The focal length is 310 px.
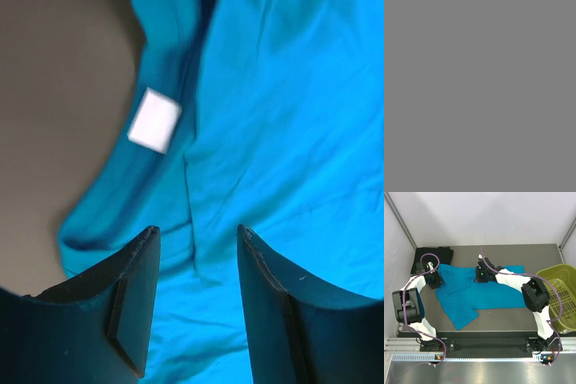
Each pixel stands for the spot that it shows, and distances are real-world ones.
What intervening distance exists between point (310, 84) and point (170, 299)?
0.540ft

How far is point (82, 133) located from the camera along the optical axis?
15.3 cm

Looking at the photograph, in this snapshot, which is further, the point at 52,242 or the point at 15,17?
the point at 52,242

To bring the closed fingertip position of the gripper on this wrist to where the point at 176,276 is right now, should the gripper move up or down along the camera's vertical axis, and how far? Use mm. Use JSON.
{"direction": "down", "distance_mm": 36}

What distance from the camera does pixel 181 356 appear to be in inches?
9.23

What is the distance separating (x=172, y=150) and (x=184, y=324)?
5.23 inches

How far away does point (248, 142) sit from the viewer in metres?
0.188

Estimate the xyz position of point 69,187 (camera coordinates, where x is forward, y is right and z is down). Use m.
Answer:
(0.160, -0.063, -0.002)

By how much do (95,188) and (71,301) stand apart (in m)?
0.107

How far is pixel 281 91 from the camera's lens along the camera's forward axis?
0.182 m

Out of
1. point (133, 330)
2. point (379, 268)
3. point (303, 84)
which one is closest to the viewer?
point (133, 330)

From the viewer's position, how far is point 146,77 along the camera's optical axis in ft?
0.502

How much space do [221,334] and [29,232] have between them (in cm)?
16.4

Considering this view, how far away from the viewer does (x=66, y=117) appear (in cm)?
14.7

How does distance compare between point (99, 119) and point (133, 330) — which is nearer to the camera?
point (133, 330)

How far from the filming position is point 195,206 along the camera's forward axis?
0.627 feet

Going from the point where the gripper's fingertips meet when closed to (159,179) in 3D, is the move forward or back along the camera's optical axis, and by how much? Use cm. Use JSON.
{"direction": "forward", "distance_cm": 2.3}

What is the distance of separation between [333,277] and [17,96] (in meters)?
0.272

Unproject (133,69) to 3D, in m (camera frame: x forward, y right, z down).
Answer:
(0.150, -0.028, -0.059)

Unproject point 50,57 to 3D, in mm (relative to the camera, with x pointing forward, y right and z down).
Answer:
(136, -62, -59)

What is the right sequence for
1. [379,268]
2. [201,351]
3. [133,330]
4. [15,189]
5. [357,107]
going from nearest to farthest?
[133,330] → [15,189] → [357,107] → [201,351] → [379,268]

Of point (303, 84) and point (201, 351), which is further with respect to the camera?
point (201, 351)

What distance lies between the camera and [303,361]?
2.46 inches

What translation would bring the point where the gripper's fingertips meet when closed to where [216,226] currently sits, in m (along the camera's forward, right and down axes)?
(0.052, 0.013, 0.003)

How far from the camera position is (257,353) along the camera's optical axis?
0.099 metres

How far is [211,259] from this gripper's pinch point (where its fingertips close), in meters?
0.067

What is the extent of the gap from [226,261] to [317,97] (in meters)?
0.122
